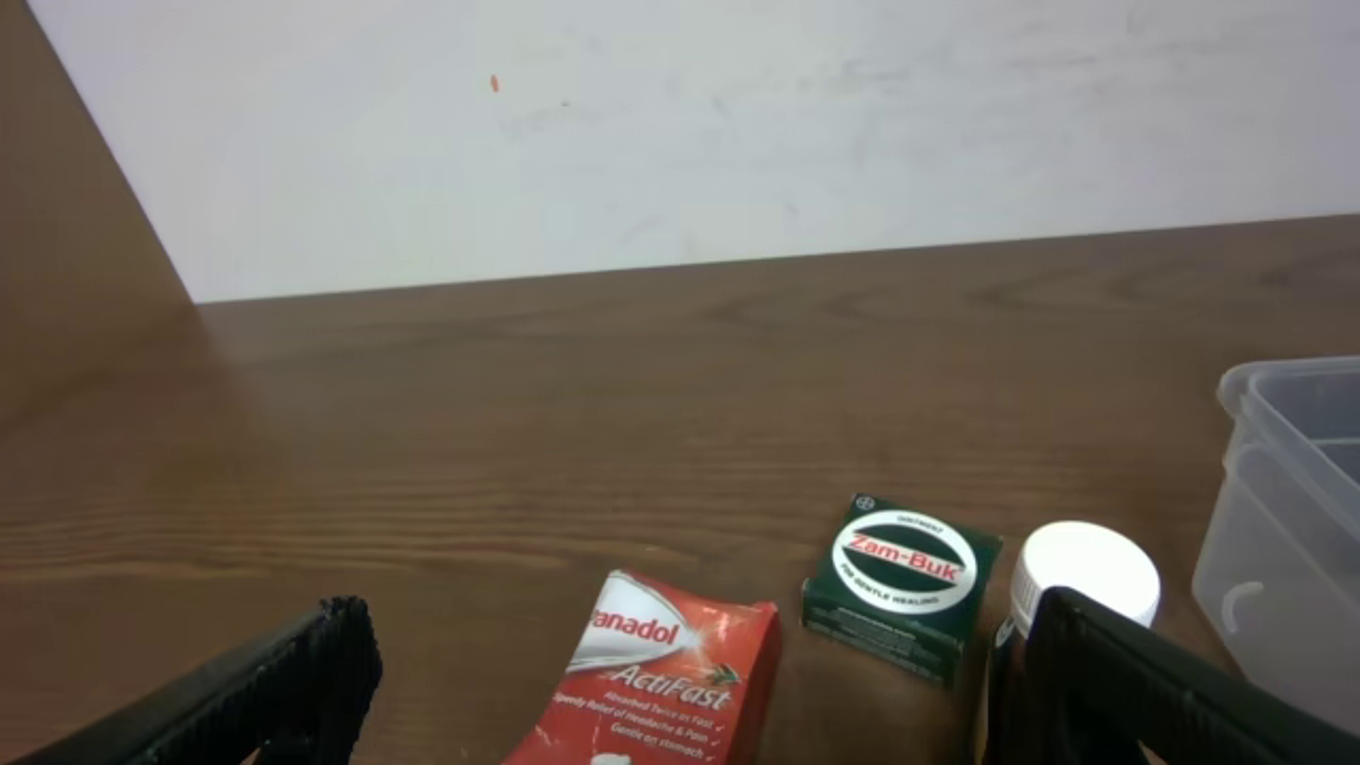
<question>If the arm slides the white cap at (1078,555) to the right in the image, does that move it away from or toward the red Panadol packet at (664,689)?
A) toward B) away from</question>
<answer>B</answer>
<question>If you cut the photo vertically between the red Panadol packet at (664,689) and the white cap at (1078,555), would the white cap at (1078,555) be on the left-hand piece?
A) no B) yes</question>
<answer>A</answer>
